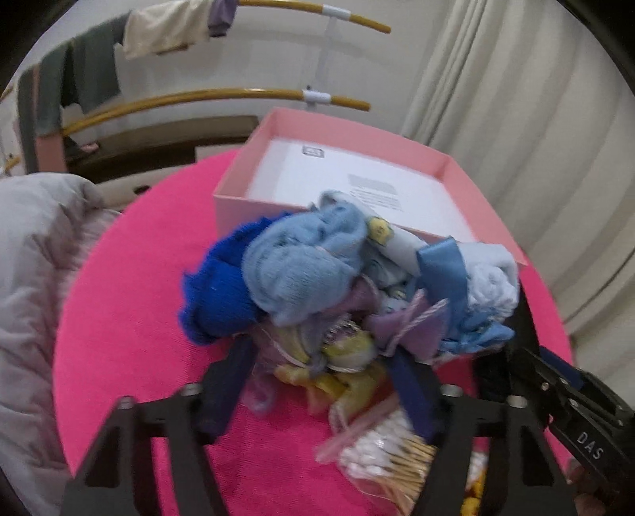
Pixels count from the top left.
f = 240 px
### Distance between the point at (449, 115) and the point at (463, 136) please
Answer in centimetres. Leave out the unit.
15.0

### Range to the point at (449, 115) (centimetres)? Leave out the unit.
88.1

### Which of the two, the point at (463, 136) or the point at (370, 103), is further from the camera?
point at (370, 103)

